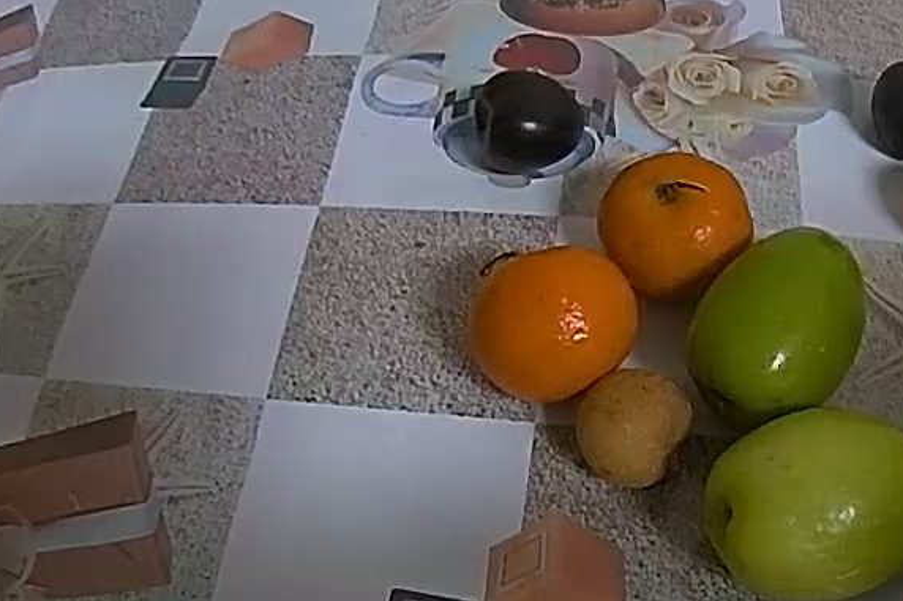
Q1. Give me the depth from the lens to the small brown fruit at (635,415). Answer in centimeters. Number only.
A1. 20

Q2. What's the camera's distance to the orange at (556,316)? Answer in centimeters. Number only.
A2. 20

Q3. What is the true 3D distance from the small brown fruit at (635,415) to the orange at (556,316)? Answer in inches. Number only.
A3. 1

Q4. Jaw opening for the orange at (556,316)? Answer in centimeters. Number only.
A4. 4

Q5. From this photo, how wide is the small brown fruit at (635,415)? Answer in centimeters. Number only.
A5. 2

